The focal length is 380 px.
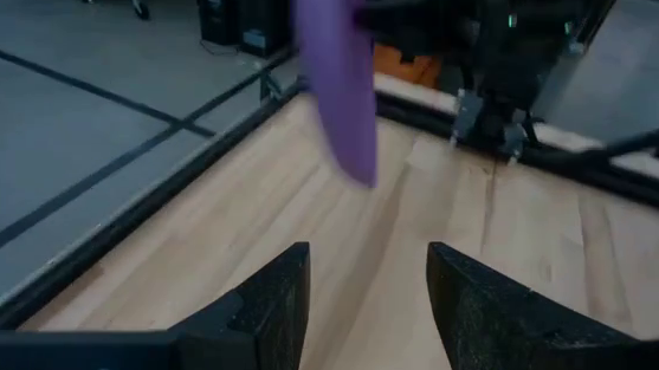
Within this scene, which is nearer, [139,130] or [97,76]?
[139,130]

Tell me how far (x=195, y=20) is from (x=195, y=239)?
3.603 meters

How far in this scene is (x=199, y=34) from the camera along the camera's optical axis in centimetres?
330.0

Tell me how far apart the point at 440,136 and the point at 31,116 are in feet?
7.562

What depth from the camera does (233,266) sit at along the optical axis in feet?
1.406

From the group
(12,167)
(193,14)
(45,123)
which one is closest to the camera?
(12,167)

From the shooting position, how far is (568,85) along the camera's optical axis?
2.896 m

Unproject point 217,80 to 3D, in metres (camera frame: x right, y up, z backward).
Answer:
(-0.782, 0.723, -2.707)

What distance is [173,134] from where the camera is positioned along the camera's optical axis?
215.1 cm

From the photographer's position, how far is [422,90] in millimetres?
829

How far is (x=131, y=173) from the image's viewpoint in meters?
1.857

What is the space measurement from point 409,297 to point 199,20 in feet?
11.446

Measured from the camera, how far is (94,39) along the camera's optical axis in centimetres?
294.7

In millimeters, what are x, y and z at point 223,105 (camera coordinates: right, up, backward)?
(-676, 502, -2468)

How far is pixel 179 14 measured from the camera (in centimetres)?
359.9

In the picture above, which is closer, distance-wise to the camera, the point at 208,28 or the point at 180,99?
the point at 180,99

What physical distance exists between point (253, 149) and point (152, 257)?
0.238m

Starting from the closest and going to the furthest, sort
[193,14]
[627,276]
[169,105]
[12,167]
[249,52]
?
[627,276] → [12,167] → [169,105] → [249,52] → [193,14]

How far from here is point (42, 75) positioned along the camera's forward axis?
245.5cm

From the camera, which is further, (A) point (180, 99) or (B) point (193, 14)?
(B) point (193, 14)

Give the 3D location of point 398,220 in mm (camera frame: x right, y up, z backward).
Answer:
(94, -49, -519)

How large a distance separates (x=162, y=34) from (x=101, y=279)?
3292mm

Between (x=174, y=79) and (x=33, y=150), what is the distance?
39.48 inches
